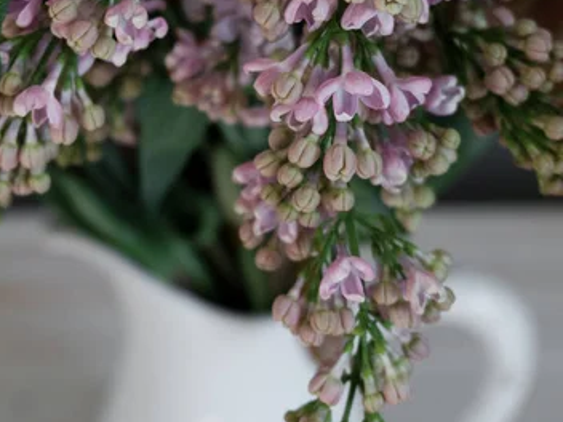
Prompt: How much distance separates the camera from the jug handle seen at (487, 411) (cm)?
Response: About 61cm from the camera.

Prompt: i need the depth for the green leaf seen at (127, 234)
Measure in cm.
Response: Approximately 56cm.

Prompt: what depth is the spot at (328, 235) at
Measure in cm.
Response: I'd estimate 43cm.

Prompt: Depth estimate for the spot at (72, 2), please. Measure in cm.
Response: Depth: 42cm.

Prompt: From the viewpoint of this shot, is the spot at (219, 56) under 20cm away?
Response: No

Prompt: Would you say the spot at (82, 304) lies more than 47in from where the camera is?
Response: No

